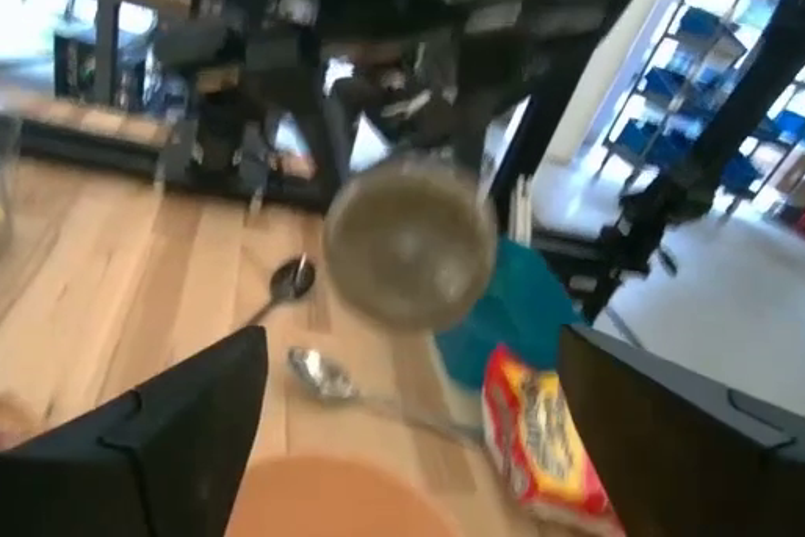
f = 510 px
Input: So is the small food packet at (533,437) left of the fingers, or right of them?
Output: right
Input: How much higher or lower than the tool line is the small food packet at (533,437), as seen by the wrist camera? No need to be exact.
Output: down 17 cm
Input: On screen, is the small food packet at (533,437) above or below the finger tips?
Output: below
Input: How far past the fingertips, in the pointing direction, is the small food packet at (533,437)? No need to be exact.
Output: 19 cm
